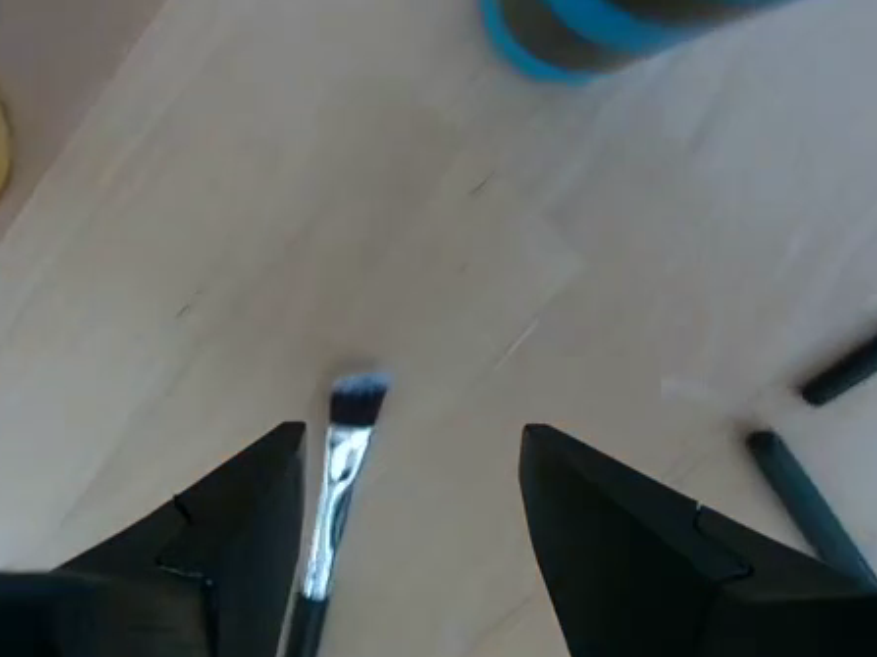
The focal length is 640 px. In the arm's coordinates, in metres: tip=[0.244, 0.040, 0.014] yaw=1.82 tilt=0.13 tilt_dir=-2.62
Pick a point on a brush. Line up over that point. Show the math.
Brush: at (358, 393)
Going straight down, the gripper lands at: (405, 400)
Gap right in the picture ≈ -0.010 m
Gap up in the picture ≈ 0.002 m
Picture right, in the arm's axes = (cos(yaw), sin(yaw)) = (cos(1.82), sin(1.82)) = (-0.247, 0.969)
Picture up, in the arm's axes = (-sin(yaw), cos(yaw)) = (-0.969, -0.247)
Move = gap right × picture right + gap up × picture up = -0.010 × (-0.247, 0.969) + 0.002 × (-0.969, -0.247) = (0.001, -0.010) m
Target = tip + move = (0.244, 0.040) + (0.001, -0.010) = (0.245, 0.030) m
Length of the move = √(0.001² + (-0.010)²) = 0.010 m
Lined up before the move (within 0.02 m)? 0.010 < 0.02, so yes
